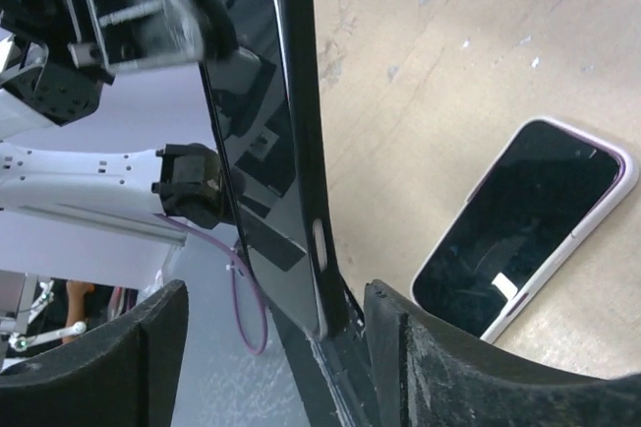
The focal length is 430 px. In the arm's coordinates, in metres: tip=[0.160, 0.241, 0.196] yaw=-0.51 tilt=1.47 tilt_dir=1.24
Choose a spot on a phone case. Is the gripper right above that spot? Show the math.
Phone case: pixel (624, 182)
Going straight down, the gripper lands at: (572, 345)
Error right in the image ~ 0.054 m
Error up in the image ~ 0.069 m
Image right, in the arm's axes = (cos(yaw), sin(yaw)) = (cos(-0.51), sin(-0.51)) = (0.873, -0.488)
Image up, in the arm's axes = (-sin(yaw), cos(yaw)) = (0.488, 0.873)
Move = error right * image right + error up * image up = 0.054 * (0.873, -0.488) + 0.069 * (0.488, 0.873) = (0.081, 0.034) m
Target = tip + move = (0.160, 0.241) + (0.081, 0.034) = (0.241, 0.275) m
Distance to move = sqrt(0.081**2 + 0.034**2) = 0.088 m
Lined up (within 0.02 m)? 0.088 >= 0.02, so no
